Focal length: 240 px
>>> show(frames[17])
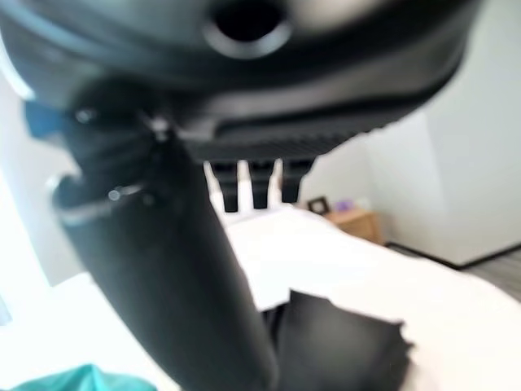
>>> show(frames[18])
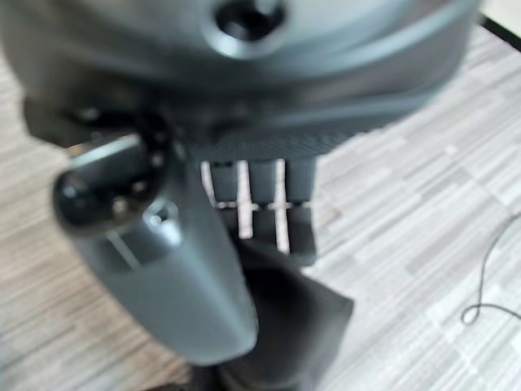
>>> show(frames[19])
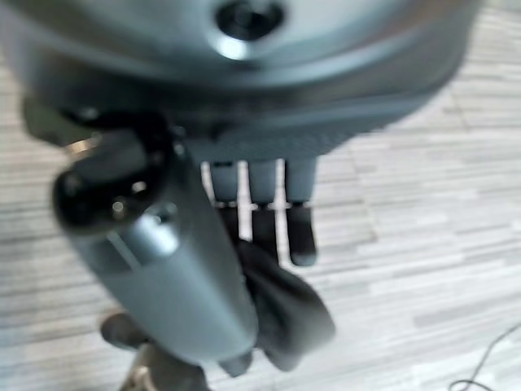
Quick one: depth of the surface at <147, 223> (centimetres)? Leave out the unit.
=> 4.9
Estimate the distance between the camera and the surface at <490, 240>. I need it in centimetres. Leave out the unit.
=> 71.9
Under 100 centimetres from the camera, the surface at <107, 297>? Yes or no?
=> Yes
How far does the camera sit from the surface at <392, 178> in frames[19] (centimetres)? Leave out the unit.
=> 72.3
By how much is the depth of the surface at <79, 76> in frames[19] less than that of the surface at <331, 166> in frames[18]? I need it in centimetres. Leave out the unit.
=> 65.5
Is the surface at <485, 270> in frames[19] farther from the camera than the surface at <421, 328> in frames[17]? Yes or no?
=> Yes
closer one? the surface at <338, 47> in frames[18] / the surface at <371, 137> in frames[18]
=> surface at <338, 47> in frames[18]
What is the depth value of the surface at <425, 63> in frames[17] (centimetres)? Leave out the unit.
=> 4.6
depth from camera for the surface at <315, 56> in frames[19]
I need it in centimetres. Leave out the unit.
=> 4.6
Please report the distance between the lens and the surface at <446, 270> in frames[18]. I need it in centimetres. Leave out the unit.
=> 62.8
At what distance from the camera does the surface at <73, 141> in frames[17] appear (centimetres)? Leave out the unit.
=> 5.1
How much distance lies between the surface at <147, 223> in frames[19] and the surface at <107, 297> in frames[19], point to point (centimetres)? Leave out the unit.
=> 60.0
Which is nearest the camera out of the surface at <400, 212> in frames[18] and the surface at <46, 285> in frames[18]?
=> surface at <46, 285> in frames[18]
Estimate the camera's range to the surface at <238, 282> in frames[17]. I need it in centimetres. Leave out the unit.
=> 7.1
